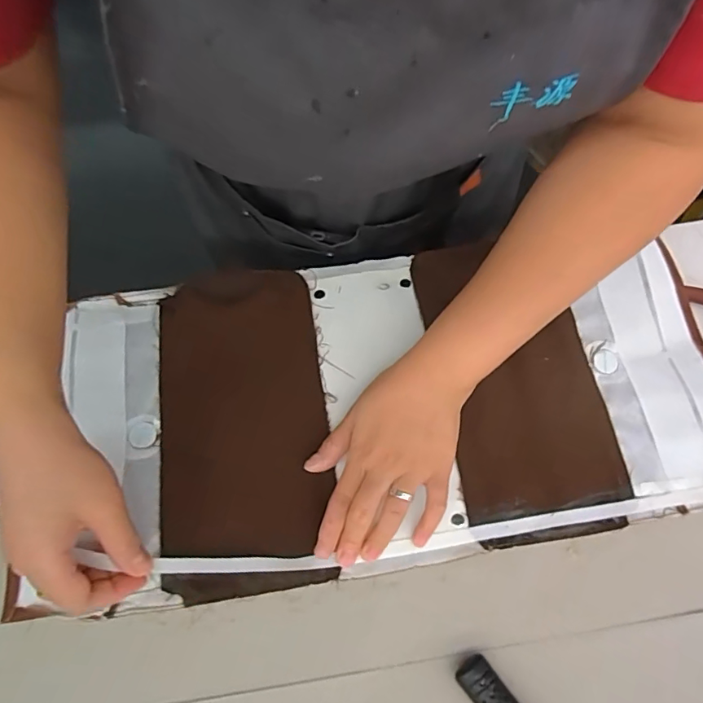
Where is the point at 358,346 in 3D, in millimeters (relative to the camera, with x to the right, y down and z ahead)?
(7, -2, 405)

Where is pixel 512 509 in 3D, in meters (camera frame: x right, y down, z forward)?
(0.114, 0.113, 0.337)

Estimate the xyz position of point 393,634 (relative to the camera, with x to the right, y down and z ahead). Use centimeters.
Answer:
(2.8, 18.4, 30.8)

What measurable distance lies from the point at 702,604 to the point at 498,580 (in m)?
0.14

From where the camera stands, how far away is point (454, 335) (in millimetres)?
319

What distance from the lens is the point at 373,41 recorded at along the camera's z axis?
0.631ft

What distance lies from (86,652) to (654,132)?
18.02 inches

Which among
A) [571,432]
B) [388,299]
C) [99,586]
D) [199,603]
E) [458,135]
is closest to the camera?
[458,135]

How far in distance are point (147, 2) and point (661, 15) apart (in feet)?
0.64

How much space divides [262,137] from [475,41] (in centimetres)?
10.2

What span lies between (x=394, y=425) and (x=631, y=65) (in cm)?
21.7

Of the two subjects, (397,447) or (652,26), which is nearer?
(652,26)

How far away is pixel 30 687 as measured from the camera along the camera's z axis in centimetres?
31.1

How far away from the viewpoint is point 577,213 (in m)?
0.29

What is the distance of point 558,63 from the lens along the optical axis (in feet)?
0.70

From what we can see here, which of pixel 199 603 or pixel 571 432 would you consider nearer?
pixel 199 603

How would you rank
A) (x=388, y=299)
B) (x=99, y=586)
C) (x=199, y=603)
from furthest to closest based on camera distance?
(x=388, y=299)
(x=199, y=603)
(x=99, y=586)

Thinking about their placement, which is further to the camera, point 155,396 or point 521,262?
point 155,396

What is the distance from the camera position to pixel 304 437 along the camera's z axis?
37.2 centimetres

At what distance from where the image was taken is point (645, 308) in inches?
15.76

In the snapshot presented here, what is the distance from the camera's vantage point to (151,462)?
36.5 cm

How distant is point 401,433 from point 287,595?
13.4 cm

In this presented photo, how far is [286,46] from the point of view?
0.20 metres
